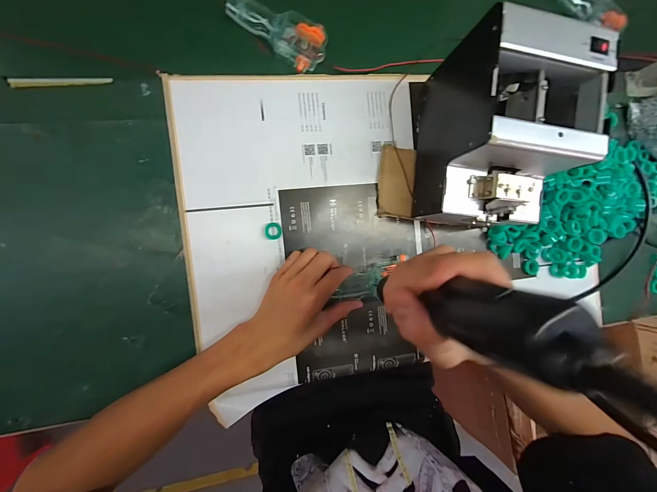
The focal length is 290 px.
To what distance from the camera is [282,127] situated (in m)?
0.363

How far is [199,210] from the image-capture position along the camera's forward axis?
1.145 ft

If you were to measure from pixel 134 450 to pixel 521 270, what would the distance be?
1.750ft

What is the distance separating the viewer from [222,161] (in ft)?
1.153

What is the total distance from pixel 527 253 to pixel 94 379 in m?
0.595

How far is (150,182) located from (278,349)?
0.810 feet

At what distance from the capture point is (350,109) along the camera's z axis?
37.5 centimetres

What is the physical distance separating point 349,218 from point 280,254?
10.2 cm

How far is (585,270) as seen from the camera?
17.22 inches

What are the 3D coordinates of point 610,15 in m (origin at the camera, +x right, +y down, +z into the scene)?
(0.441, -0.361, 0.447)

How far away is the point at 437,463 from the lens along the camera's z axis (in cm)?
30.2

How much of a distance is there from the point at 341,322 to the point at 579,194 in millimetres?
372

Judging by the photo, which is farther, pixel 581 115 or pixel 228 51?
pixel 228 51

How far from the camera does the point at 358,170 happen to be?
380 mm

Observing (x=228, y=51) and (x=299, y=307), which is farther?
(x=228, y=51)

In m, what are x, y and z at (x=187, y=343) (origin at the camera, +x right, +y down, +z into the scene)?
(-0.171, 0.118, 0.346)

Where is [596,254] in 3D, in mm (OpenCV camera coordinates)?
(398, 13, 424)

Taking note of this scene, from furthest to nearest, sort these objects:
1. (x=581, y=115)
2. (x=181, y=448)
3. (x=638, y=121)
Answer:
(x=181, y=448) → (x=638, y=121) → (x=581, y=115)

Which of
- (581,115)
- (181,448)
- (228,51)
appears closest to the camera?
(581,115)

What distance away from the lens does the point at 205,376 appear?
1.015 feet

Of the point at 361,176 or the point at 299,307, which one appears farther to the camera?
the point at 361,176

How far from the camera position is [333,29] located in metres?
0.800

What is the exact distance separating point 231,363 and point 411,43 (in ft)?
2.953
